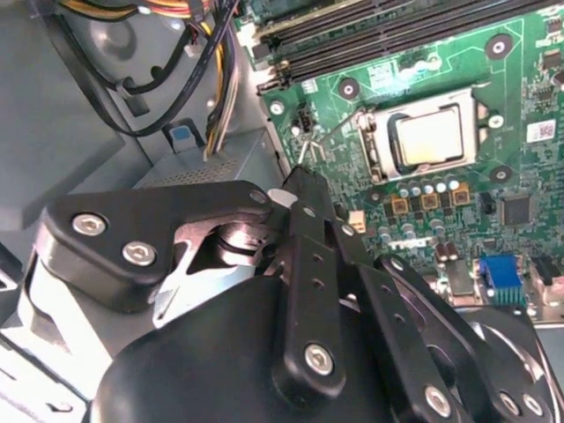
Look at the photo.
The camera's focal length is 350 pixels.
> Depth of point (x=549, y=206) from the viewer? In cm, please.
21.8cm
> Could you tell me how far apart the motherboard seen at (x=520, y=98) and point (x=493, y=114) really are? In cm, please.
1.4cm
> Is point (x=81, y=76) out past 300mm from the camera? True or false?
False
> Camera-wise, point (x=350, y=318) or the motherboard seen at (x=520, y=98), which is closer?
Point (x=350, y=318)
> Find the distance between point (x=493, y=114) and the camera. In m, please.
0.191m
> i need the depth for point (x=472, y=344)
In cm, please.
9.4cm
